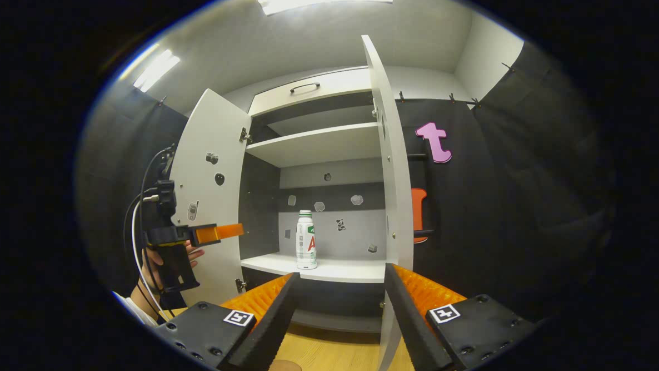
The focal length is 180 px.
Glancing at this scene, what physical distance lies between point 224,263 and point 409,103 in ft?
4.55

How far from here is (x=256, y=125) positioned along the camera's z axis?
0.67m

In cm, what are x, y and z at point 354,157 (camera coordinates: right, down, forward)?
(10.5, -13.6, 75.1)

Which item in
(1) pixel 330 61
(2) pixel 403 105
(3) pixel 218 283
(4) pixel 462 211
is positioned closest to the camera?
(3) pixel 218 283

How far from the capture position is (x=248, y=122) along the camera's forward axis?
617mm

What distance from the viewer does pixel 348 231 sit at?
2.489ft

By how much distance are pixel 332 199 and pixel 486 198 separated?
2.789 feet

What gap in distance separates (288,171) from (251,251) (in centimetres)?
49.1

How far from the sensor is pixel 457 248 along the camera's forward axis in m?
0.71

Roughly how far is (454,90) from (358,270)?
90.67 inches

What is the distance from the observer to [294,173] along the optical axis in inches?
35.30

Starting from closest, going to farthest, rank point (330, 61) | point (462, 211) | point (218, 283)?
1. point (218, 283)
2. point (462, 211)
3. point (330, 61)

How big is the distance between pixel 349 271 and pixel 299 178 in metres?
0.56

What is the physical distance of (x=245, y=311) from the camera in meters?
0.07

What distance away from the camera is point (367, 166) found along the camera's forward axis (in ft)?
2.56

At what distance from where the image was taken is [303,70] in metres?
1.95

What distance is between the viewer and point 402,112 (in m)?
1.00

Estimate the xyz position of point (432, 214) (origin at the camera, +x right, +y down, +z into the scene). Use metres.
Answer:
(0.542, 0.168, 0.815)

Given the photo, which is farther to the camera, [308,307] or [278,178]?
[278,178]

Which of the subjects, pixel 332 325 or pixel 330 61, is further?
pixel 330 61

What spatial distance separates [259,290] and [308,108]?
0.68m

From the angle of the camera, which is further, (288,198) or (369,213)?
(288,198)

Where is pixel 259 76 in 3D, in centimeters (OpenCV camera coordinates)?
(-102.2, -178.6, 196.9)
